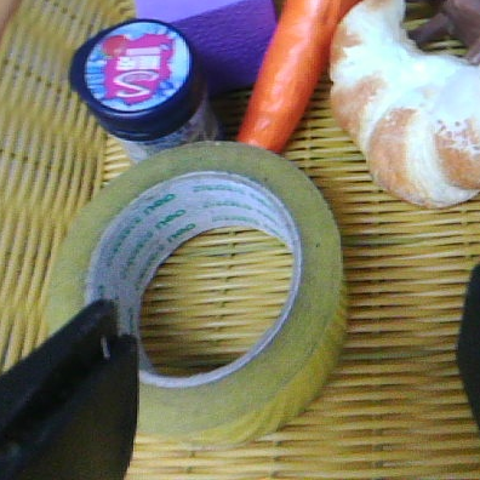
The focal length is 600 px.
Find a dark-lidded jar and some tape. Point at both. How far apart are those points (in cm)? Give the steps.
Dark-lidded jar: pixel (137, 76), depth: about 23.5 cm
Tape: pixel (196, 188), depth: about 25.1 cm
Gap across the image: about 4.9 cm
Depth gap = 25.1 - 23.5 = 1.6 cm
Total distance = sqrt(gap across the image^2 + depth gap^2) = sqrt(4.9^2 + 1.6^2) = 5.2 cm
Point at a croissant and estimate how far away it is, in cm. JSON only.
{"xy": [447, 127], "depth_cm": 22.7}
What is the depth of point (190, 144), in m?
0.253
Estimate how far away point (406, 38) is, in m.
0.261
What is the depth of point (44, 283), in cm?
27.1
